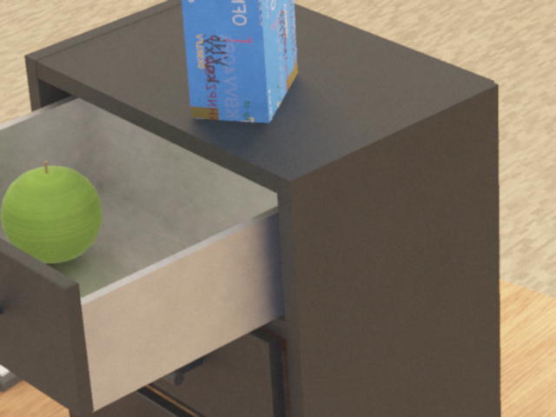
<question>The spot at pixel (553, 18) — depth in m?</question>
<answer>5.08</answer>
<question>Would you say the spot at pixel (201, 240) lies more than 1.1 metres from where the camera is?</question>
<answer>yes</answer>
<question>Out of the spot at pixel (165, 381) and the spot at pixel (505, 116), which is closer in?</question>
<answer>spot at pixel (165, 381)</answer>
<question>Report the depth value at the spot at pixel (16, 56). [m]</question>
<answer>5.07</answer>
